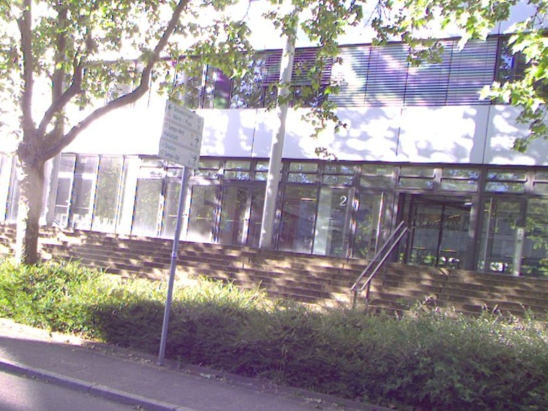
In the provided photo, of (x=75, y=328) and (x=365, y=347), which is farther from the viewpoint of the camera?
(x=75, y=328)

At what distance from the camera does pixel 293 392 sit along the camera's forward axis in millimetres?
8337

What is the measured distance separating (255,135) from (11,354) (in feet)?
52.8

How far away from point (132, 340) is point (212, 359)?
1384 mm

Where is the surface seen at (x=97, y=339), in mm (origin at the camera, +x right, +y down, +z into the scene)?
(-2789, 2042, 9911)

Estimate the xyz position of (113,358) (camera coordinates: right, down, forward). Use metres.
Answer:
(-2.33, 2.14, 9.10)

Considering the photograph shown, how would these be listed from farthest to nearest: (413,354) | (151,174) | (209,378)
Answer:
1. (151,174)
2. (209,378)
3. (413,354)

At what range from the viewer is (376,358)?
842 centimetres

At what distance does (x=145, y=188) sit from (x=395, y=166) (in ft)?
32.6

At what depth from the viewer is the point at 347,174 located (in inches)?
978

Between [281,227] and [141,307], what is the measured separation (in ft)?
43.5

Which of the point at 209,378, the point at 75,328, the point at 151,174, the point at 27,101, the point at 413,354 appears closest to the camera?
the point at 413,354

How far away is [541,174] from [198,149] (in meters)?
18.3

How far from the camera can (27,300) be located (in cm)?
1030

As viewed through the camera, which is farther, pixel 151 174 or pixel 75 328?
pixel 151 174

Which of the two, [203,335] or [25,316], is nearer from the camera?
[203,335]

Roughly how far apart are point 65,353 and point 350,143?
1492 centimetres

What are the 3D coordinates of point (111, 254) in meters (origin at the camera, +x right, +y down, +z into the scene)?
(-4.83, 1.36, 18.74)

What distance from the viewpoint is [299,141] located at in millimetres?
22848

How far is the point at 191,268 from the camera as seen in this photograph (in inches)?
693

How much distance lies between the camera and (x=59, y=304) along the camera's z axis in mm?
10353

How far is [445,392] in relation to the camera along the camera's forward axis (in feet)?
25.1

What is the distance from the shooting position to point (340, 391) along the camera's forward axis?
832 cm
